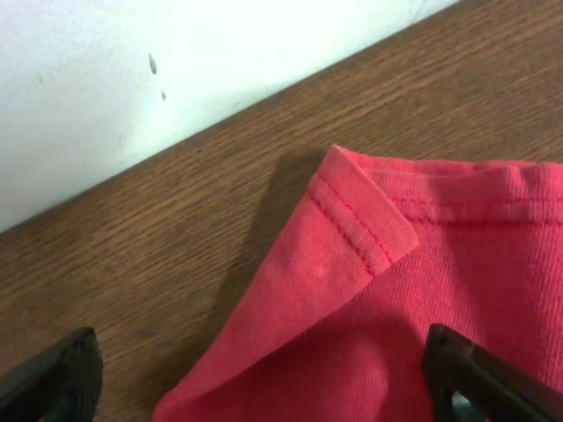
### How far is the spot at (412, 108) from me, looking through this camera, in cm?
12.8 cm

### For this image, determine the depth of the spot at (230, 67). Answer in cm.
12.2 cm

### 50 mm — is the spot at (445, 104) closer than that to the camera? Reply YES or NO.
NO

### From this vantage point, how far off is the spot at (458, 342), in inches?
3.3 in

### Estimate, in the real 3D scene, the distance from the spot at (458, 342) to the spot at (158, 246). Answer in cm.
9.0 cm

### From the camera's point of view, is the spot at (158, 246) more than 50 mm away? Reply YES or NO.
YES

